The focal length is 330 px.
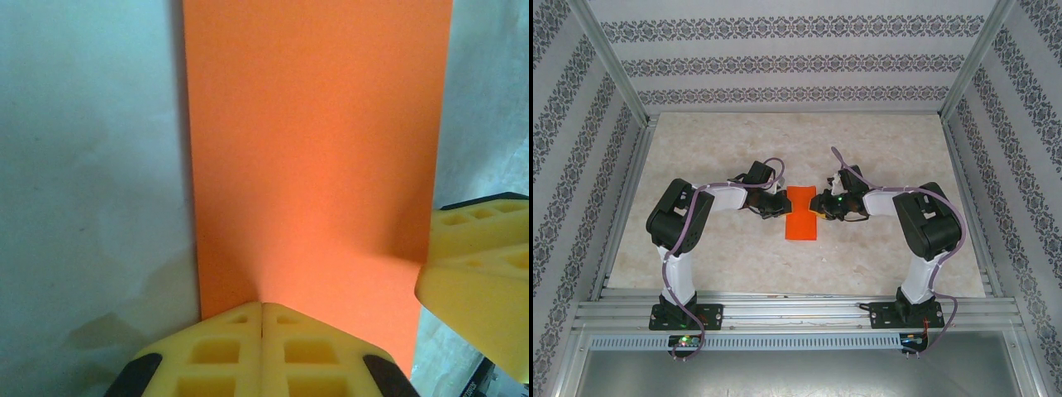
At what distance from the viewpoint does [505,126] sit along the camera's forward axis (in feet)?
0.69

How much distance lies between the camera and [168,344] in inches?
2.68

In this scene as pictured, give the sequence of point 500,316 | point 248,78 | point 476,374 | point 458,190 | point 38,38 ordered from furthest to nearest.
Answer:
point 476,374 > point 458,190 > point 500,316 > point 248,78 > point 38,38

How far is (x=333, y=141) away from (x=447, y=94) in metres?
0.09

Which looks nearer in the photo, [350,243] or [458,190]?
[350,243]

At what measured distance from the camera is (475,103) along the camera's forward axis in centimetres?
16.6

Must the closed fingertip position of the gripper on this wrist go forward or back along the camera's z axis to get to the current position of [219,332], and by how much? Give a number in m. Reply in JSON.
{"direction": "back", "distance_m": 0.020}

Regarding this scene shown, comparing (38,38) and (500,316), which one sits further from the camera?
(500,316)

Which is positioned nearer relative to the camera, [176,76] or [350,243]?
[176,76]

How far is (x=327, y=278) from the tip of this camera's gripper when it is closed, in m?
0.02

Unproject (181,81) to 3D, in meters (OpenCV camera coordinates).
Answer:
(-0.015, -0.023, 0.062)

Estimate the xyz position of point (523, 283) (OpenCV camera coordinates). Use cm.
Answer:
(7.4, 2.3, 9.0)

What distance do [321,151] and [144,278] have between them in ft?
0.18

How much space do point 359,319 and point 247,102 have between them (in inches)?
3.42

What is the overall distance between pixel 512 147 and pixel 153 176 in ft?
0.90

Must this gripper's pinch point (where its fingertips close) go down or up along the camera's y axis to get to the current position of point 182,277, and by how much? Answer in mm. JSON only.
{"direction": "up", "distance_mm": 17}

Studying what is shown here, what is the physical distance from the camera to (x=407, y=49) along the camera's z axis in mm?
97

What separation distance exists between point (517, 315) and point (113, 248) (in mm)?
108

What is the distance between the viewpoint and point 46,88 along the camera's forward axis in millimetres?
49

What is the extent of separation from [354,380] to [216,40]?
0.07m

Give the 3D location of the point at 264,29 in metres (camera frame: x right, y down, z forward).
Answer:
(0.001, -0.036, 0.068)

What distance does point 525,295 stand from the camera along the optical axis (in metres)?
0.09

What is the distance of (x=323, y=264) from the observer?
99mm

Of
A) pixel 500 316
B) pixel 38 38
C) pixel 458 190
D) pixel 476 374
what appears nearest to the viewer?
pixel 38 38

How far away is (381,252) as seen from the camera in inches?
4.41

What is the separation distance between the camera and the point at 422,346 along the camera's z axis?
0.714 feet

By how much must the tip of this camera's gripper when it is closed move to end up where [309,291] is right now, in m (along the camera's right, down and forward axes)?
(0.014, -0.007, 0.004)
